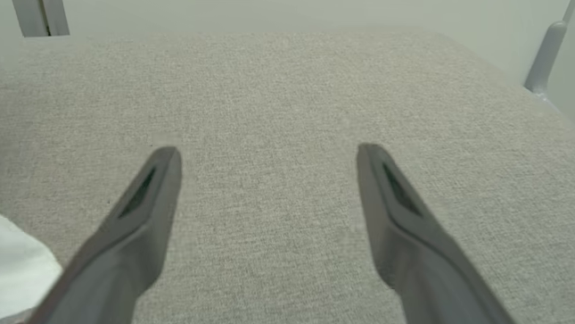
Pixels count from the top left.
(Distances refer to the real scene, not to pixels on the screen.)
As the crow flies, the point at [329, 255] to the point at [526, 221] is 5.0 in.
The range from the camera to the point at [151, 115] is 12.1 in.
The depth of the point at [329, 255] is 9.3 in.
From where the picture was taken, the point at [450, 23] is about 34.1 in away.
